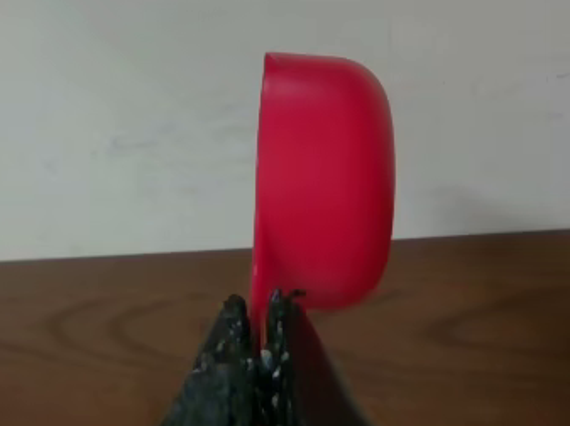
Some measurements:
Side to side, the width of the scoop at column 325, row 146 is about 0.027 m.
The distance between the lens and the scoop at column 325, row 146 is 0.104 m.
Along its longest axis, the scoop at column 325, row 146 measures 0.051 m.
